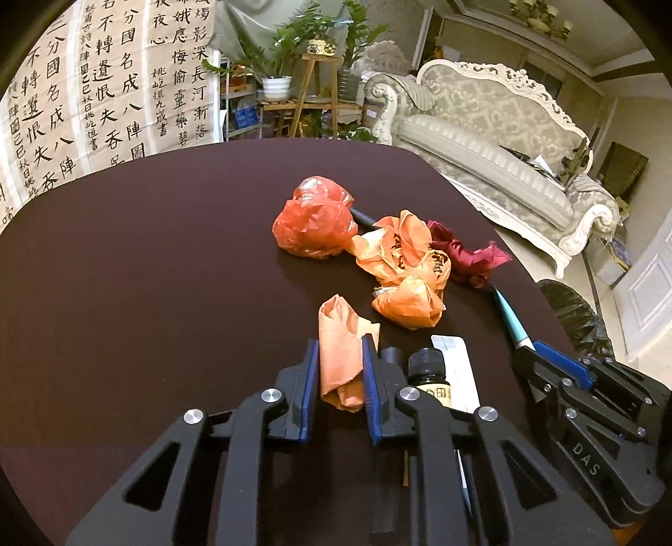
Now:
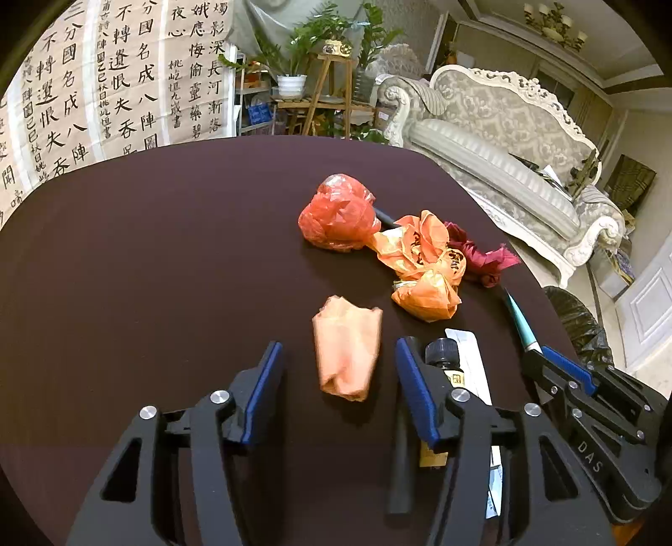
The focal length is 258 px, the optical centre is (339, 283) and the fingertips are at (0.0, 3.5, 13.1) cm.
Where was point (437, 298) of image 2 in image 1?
[418, 306]
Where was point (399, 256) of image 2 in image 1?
[379, 261]
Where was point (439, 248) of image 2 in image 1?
[420, 250]
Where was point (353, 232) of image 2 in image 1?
[328, 238]
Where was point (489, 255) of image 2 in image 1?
[477, 254]
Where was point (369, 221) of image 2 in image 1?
[345, 225]
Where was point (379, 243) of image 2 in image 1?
[357, 248]
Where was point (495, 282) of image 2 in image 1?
[484, 281]
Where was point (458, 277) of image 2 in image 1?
[442, 280]
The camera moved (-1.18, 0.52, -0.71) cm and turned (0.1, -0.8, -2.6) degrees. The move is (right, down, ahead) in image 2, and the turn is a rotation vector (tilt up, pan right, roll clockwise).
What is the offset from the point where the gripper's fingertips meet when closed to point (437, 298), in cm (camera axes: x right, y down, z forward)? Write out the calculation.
Same point in image 1: (418, 306)
Lens distortion: too large to triangulate
Depth ≈ 13.3 cm
Right of the camera ≈ 5.3 cm
Down from the camera ≈ 0.9 cm
From the fingertips = (right, down, depth) − fingertips = (5.3, 0.9, 13.3) − (0.0, 3.5, 13.1) = (5.3, -2.6, 0.2) cm
Between the fingers? no
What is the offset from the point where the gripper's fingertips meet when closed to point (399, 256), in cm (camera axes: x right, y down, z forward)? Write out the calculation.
Same point in image 1: (379, 261)
Lens distortion: too large to triangulate
Depth ≈ 16.6 cm
Right of the camera = (x − centre x) × depth / focal length = (399 − 339) × 16.6 / 258 = 3.9 cm
Down from the camera = (y − centre y) × depth / focal length = (256 − 283) × 16.6 / 258 = -1.7 cm
From the fingertips = (right, down, depth) − fingertips = (3.9, -1.7, 16.6) − (0.0, 3.5, 13.1) = (3.9, -5.2, 3.5) cm
Between the fingers? no
